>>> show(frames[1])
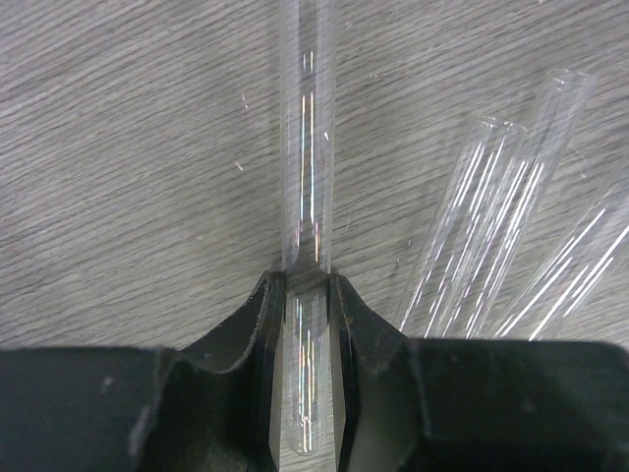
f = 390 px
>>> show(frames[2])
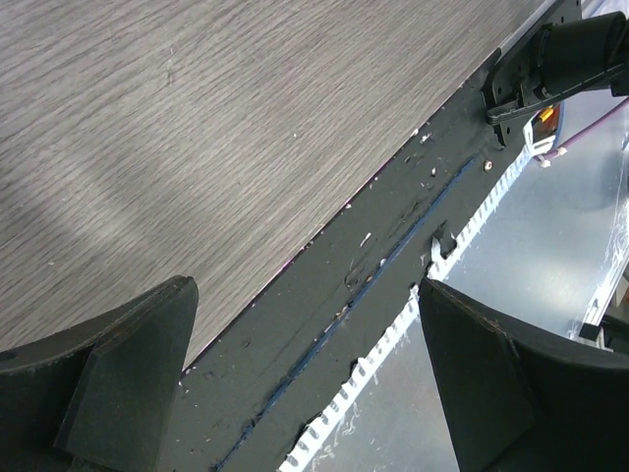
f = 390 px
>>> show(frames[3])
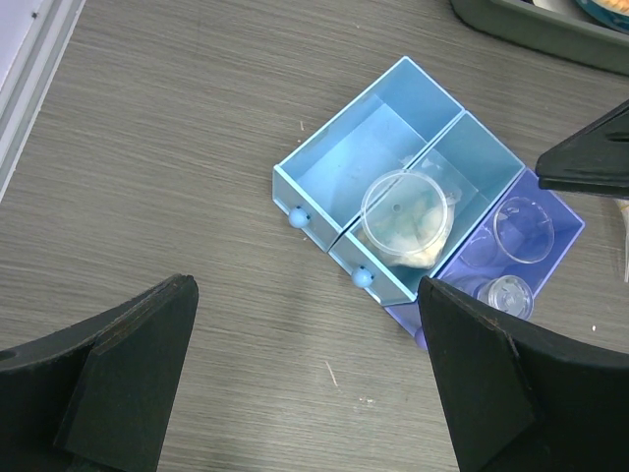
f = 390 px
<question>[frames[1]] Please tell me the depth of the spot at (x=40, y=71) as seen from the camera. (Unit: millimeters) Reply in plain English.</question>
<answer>Around 135 mm.</answer>
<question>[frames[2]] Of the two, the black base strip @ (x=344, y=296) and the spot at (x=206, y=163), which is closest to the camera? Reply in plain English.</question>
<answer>The spot at (x=206, y=163) is closer to the camera.</answer>
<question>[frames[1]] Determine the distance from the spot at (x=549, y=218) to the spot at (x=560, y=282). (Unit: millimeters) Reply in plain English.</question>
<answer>My estimate is 27 mm.</answer>
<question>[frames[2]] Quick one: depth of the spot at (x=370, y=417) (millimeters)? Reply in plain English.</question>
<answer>303 mm.</answer>
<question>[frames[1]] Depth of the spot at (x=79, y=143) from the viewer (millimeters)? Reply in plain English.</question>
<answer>It's roughly 141 mm from the lens.</answer>
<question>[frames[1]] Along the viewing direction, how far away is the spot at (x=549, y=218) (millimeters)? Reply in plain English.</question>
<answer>About 142 mm.</answer>
